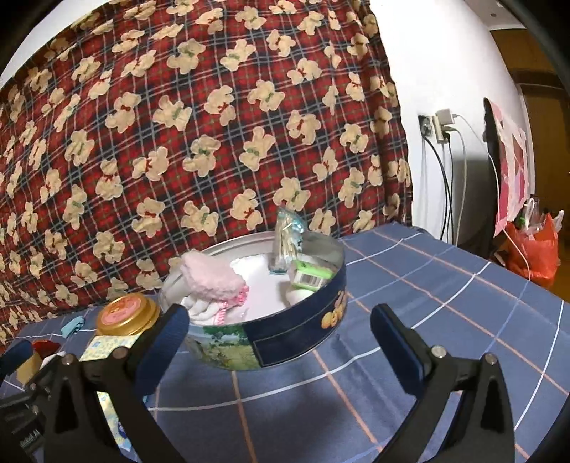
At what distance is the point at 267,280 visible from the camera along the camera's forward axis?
370mm

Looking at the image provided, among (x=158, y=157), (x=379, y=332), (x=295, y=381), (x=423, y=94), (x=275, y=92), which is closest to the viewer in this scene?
(x=379, y=332)

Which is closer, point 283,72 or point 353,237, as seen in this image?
point 283,72

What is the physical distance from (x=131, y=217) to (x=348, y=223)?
1.523ft

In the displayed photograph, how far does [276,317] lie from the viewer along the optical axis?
18.7cm

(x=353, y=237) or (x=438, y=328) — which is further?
(x=353, y=237)

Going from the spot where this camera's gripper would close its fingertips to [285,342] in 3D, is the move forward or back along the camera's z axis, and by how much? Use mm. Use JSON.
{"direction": "forward", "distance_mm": 69}

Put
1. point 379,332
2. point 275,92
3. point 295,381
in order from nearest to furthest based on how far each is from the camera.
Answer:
point 379,332
point 295,381
point 275,92

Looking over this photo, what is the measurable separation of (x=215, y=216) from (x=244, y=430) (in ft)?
1.165

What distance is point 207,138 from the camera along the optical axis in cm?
34.5

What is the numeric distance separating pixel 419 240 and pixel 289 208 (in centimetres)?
28.7

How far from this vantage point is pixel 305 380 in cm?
18.1

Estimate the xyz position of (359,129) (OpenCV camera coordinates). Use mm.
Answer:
(187, -263, 428)

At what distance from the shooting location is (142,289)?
1.297ft

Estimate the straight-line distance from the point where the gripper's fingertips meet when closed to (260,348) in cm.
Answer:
9.1

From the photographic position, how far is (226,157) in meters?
0.376

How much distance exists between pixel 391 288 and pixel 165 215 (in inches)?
15.79

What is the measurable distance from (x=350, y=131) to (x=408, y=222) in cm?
29.4

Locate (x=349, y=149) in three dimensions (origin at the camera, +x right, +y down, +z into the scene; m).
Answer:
(0.161, -0.214, 0.443)

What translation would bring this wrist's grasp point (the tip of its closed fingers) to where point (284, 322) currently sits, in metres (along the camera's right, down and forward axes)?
(0.004, 0.036, 0.062)

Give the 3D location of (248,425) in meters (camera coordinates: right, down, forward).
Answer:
(-0.026, 0.159, 0.140)

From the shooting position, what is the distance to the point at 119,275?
36.1cm

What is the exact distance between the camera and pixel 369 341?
209 millimetres

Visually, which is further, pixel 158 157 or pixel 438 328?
pixel 158 157

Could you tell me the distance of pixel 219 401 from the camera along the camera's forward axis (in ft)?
0.548

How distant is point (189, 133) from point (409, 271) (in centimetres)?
44.6

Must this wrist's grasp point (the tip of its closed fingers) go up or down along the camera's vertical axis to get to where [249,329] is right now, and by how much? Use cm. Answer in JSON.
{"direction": "down", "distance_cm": 4.0}
